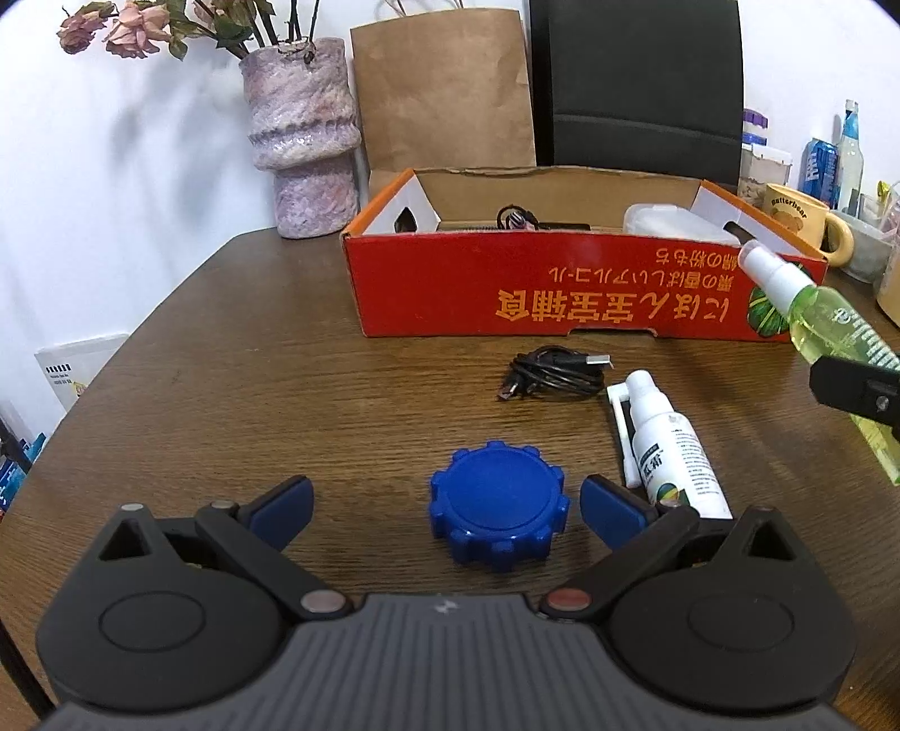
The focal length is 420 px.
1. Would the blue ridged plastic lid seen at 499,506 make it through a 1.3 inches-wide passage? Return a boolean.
false
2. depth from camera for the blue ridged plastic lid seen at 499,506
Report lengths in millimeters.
142 millimeters
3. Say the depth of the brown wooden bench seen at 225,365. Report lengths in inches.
10.4 inches
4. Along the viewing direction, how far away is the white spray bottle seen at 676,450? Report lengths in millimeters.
144 millimeters
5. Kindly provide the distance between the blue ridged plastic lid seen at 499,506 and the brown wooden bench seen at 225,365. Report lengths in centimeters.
21.7 centimeters
